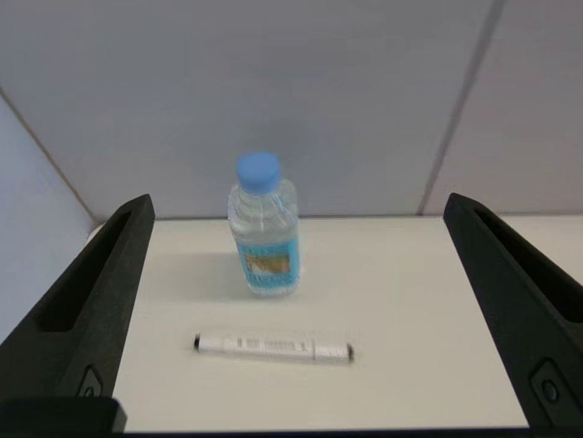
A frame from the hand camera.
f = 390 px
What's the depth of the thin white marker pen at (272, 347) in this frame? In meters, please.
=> 0.380 meters
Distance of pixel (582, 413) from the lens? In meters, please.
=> 0.069 meters
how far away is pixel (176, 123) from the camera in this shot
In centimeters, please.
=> 37.2 centimeters
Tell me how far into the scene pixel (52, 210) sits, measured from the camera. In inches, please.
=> 16.4 inches
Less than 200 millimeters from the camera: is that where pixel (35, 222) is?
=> no
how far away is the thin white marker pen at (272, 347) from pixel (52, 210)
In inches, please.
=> 11.0 inches
